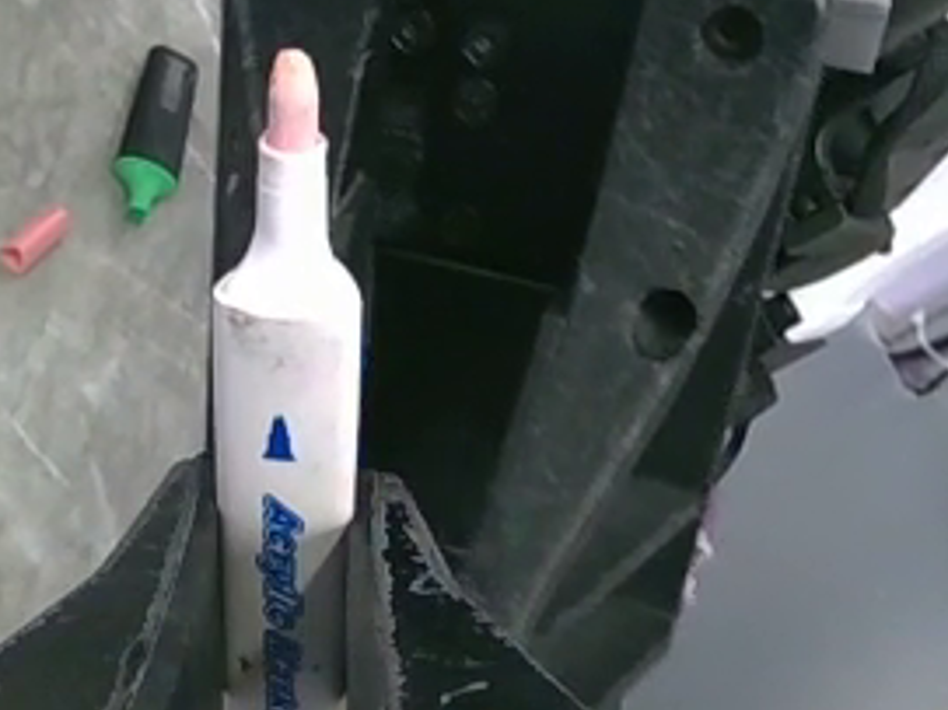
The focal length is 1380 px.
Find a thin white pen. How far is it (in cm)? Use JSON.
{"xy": [281, 400], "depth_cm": 11.9}
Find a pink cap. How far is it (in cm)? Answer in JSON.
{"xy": [36, 239], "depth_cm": 50.8}
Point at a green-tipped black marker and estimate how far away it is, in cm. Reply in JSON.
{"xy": [155, 127], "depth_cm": 56.1}
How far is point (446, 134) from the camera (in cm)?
17.8
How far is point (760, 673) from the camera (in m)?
0.647
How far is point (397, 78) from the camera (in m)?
0.177
